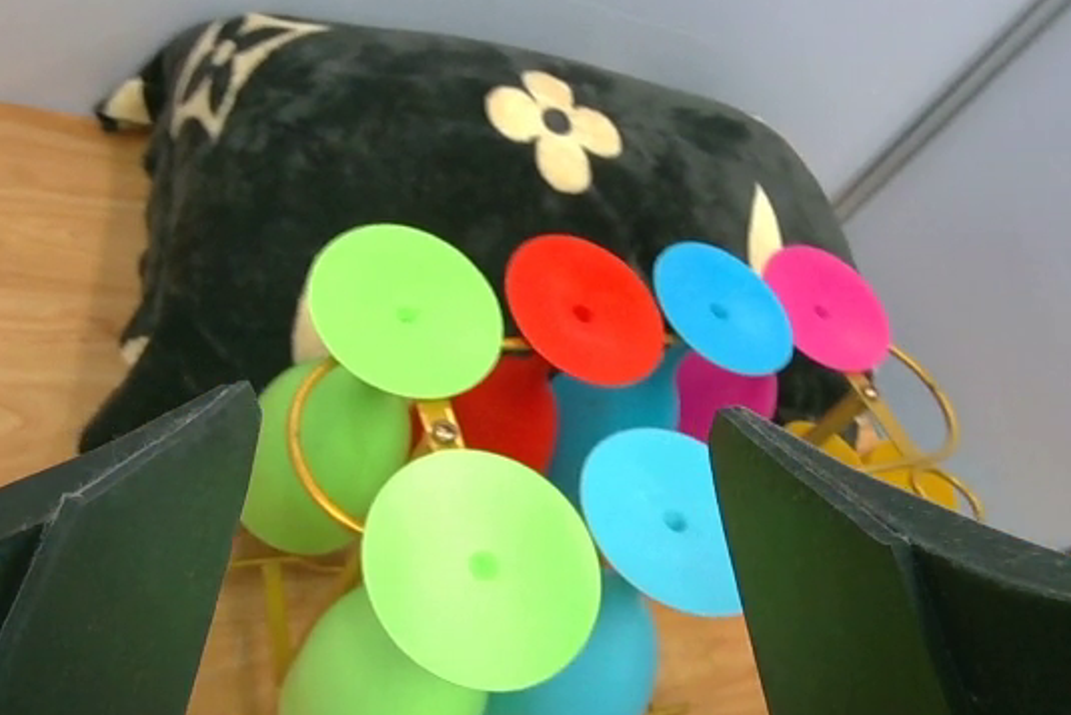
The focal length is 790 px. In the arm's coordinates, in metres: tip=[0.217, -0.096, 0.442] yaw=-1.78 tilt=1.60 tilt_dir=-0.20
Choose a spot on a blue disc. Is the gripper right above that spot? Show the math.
Blue disc: at (715, 301)
Going straight down, the gripper lands at: (353, 594)
Gap right in the picture ≈ 0.153 m
Gap up in the picture ≈ 0.169 m
Picture right, in the arm's axes = (cos(yaw), sin(yaw)) = (cos(-1.78), sin(-1.78)) = (-0.208, -0.978)
Picture up, in the arm's axes = (-sin(yaw), cos(yaw)) = (0.978, -0.208)
Move = gap right × picture right + gap up × picture up = 0.153 × (-0.208, -0.978) + 0.169 × (0.978, -0.208) = (0.133, -0.185) m
Target = tip + move = (0.217, -0.096) + (0.133, -0.185) = (0.350, -0.281) m
Length of the move = √(0.133² + (-0.185)²) = 0.228 m
Lined up (within 0.02 m)? 0.228 ≥ 0.02, so no
